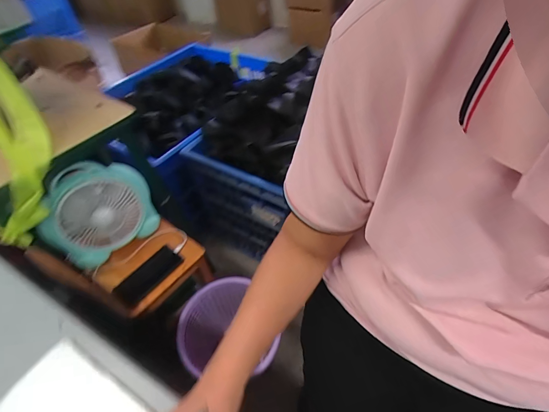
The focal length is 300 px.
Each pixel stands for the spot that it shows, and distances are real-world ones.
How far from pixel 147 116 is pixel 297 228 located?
96.6cm

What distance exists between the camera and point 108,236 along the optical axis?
73.6cm

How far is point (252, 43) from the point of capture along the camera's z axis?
254.0 cm

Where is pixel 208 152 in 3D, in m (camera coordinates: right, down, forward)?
(-0.220, -0.177, 0.991)

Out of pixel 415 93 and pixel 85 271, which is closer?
pixel 415 93

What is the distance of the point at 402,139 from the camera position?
0.18 meters

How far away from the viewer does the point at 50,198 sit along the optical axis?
0.62 meters

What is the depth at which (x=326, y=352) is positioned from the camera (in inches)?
19.34

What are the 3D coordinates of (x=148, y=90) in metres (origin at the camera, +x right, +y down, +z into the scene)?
(-0.530, -0.486, 1.248)

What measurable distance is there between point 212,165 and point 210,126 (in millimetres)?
175

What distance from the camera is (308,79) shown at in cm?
100.3

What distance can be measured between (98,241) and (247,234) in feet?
1.70

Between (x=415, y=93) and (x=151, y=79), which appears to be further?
(x=151, y=79)

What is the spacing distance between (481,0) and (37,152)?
678 mm

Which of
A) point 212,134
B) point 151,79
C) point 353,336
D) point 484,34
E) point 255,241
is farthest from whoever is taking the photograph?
point 151,79

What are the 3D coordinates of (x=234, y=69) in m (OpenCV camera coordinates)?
(-0.199, -0.680, 1.482)

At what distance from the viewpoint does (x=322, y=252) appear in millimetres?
371

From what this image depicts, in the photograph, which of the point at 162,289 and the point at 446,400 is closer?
the point at 446,400

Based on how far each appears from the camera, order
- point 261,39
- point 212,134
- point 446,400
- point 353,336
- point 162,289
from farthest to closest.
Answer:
point 261,39, point 212,134, point 162,289, point 353,336, point 446,400

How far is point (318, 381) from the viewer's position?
47.3 cm

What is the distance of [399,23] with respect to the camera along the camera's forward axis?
0.16 meters

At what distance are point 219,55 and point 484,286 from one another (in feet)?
5.17

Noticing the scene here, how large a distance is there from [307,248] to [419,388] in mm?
279
